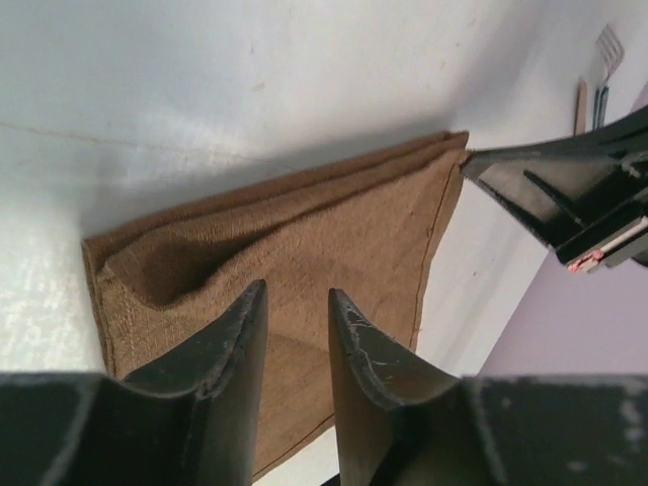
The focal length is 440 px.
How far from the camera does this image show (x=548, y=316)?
82.0 cm

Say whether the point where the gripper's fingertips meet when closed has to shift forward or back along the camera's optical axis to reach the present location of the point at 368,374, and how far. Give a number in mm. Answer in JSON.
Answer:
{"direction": "back", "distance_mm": 73}

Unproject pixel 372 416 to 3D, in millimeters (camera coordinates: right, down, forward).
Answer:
(7, 24, 60)

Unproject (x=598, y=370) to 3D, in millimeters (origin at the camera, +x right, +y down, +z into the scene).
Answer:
(475, 220, 772)

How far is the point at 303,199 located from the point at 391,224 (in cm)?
8.7

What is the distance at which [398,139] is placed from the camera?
0.250 meters

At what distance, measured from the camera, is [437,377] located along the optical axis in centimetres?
7.5

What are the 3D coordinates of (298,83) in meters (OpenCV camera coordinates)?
(-0.011, -0.065, 0.176)

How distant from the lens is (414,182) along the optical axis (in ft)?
0.837

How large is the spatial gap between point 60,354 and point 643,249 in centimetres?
30.3

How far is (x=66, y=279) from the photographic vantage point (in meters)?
0.139

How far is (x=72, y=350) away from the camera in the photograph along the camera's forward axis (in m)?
0.153

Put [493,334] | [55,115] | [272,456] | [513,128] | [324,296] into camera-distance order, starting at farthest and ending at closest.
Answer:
1. [493,334]
2. [513,128]
3. [272,456]
4. [324,296]
5. [55,115]

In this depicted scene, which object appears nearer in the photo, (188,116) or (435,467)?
(435,467)

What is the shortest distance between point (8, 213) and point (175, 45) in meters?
0.070

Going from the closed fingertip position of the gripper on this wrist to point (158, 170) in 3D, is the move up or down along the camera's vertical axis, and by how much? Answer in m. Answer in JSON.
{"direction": "up", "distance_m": 0.043}

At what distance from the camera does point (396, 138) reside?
24.8cm

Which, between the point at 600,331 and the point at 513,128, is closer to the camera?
the point at 513,128

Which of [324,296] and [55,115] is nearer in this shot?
[55,115]

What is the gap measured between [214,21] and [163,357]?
10.8cm

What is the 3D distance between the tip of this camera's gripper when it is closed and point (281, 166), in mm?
67

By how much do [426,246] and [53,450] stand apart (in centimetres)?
30.1

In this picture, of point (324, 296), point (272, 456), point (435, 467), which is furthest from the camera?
point (272, 456)

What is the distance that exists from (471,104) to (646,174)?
0.109 metres

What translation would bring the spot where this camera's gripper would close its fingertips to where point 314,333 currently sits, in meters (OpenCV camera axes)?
(0.003, 0.037, 0.118)

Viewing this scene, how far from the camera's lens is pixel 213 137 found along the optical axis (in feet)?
0.516

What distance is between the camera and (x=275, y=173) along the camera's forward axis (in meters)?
0.190
